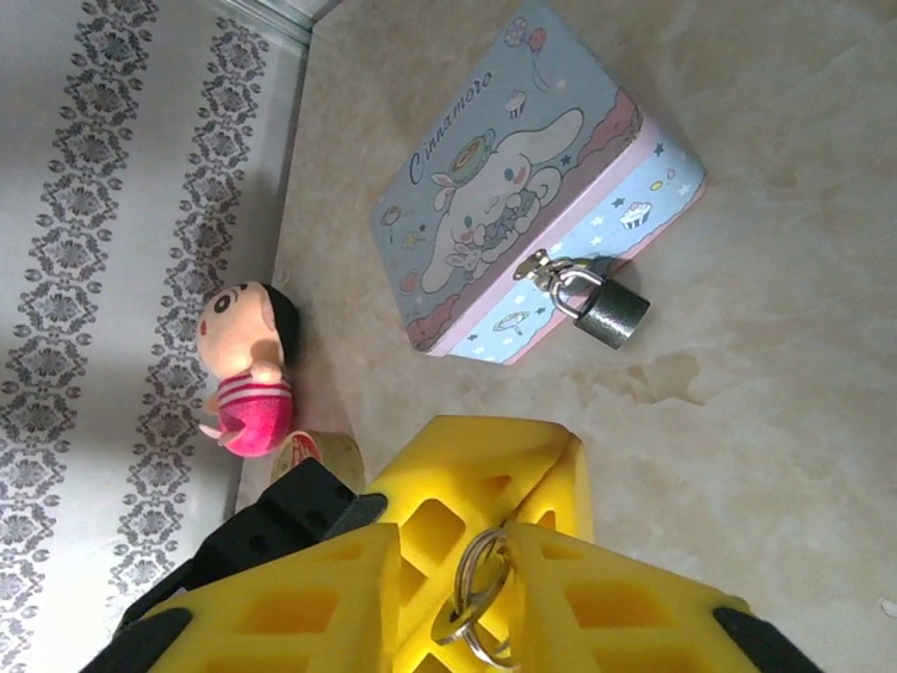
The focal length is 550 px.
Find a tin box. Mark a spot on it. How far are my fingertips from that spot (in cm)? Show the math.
Where the fingertips would meet: at (452, 550), depth ≈ 9.3 cm
Tin box: at (489, 181), depth ≈ 30.0 cm
Forward = object depth - fingertip depth = 30.0 - 9.3 = 20.7 cm
Right of the fingertips ≈ 2.2 cm
Down from the fingertips ≈ -12.3 cm
Straight-line distance = sqrt(forward^2 + right^2 + down^2) = sqrt(20.7^2 + 2.2^2 + (-12.3)^2) = 24.2 cm
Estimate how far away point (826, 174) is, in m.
0.246
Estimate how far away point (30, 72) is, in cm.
56.7
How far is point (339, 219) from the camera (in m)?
0.576
